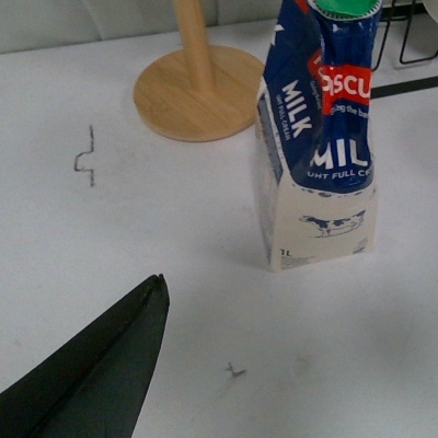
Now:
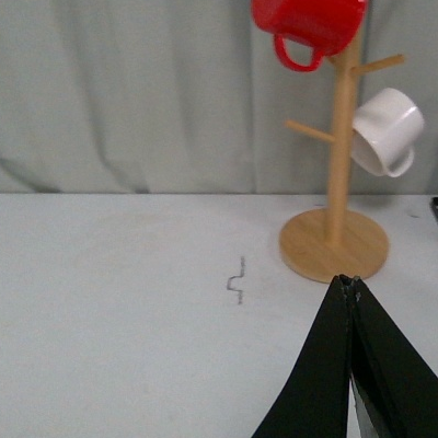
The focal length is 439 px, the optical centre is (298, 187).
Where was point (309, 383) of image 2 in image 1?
on the gripper
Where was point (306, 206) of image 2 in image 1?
[167, 48]
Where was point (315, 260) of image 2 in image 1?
[181, 115]
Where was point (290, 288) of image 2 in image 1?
[155, 156]
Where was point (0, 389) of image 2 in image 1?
out of view
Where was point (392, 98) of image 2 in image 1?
out of view
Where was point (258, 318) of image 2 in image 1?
[117, 199]
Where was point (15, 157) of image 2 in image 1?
out of view
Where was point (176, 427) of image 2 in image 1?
[25, 353]
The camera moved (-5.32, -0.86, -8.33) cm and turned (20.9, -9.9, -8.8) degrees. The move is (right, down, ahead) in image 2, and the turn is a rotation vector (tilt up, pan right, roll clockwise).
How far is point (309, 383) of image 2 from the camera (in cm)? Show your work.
Match in image 1: it moves with the camera, so can't triangulate
Depth by eye ≈ 6.7 cm
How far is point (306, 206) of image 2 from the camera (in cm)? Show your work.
Match in image 1: (167, 48)
Lens distortion: small
Corrected for the turn = (167, 48) rotated by (-20.9, 9.9, 8.8) degrees = (260, 203)
Parallax in x = 260 - 306 = -46 px
Pixels from centre = 260 - 298 = -38 px
Depth = (focal length · move right - pixels from centre · move ahead) / parallax = (439 · (-5.32) - (-38) · (-8.33)) / (-46) = (-2335.48 - 316.54) / (-46) = -2652.02 / (-46) = 57.7 cm
